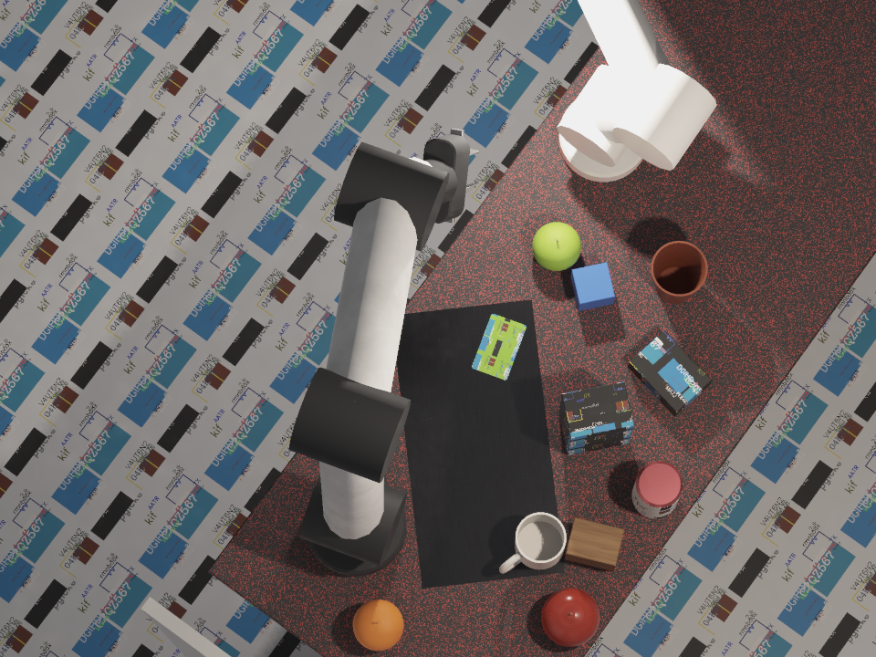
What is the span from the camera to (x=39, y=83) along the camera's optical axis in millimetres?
5412

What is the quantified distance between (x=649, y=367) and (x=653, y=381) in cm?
2.2

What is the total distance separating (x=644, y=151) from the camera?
14.575ft

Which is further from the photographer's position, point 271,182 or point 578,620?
point 271,182

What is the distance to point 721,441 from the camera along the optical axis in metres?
4.667

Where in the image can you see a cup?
(678, 271)

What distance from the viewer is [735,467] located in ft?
17.315

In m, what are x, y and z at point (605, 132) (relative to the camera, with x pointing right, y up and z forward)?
(0.234, 0.274, 4.556)

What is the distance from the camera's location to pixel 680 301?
15.339 ft

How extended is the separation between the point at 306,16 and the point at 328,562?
118.8 cm

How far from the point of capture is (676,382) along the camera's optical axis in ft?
15.233

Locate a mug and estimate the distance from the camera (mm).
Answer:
(537, 542), 4637 mm

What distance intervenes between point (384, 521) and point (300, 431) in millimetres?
535

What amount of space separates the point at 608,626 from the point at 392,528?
821 millimetres

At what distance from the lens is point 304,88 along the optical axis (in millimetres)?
5406

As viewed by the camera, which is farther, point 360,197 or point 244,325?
point 244,325

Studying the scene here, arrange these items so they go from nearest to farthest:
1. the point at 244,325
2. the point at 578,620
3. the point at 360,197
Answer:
the point at 360,197 → the point at 578,620 → the point at 244,325

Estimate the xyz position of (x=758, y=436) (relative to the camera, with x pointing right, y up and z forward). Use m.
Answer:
(0.521, -0.176, 5.287)

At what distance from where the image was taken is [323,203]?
5.368 meters
